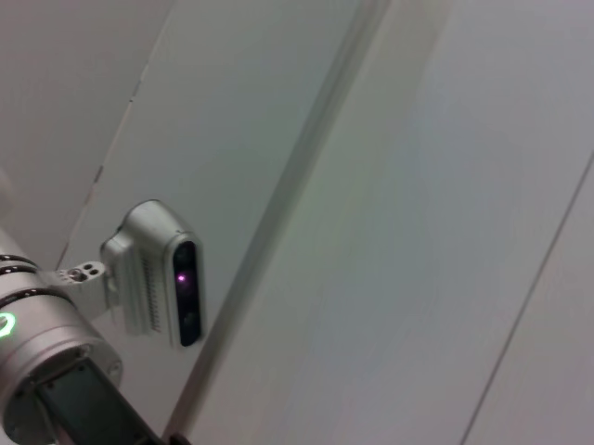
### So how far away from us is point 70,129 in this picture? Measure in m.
about 1.005 meters

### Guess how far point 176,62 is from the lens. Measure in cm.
about 97.6 centimeters

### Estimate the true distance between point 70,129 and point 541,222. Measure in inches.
about 33.2 inches

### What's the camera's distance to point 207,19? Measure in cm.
about 93.6 centimeters

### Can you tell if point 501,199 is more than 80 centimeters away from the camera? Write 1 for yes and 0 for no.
0

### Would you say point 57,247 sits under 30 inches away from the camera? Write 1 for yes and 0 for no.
0

